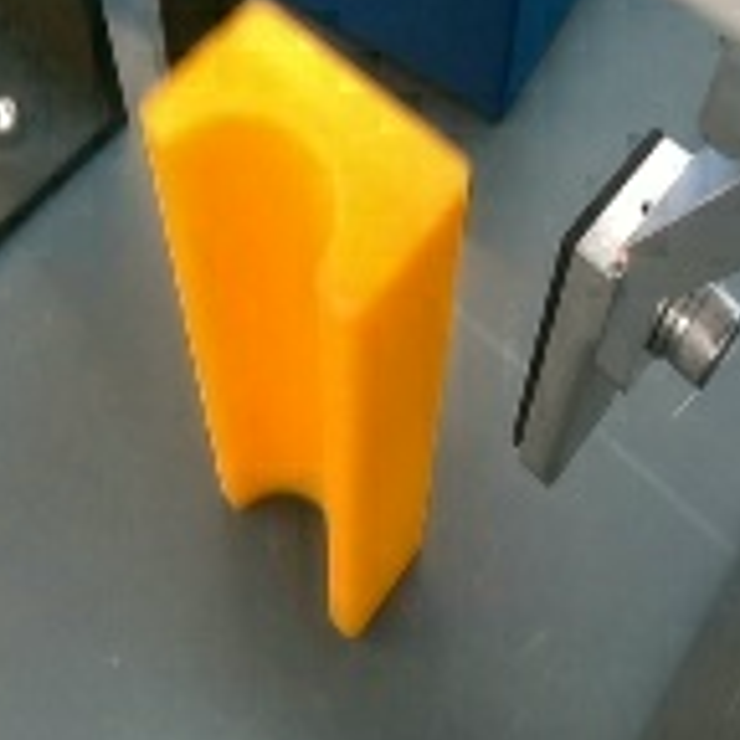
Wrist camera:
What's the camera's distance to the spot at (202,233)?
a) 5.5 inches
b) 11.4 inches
a)

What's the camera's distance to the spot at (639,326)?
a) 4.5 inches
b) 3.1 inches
a)

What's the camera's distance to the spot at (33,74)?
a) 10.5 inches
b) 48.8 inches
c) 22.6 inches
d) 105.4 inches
a)

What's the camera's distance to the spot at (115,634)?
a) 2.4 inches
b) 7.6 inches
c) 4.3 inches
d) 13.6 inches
b)

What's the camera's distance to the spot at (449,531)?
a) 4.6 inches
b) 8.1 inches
b)

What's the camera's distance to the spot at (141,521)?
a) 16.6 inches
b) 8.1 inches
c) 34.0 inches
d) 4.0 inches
b)

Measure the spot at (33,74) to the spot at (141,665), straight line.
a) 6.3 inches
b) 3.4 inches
a)

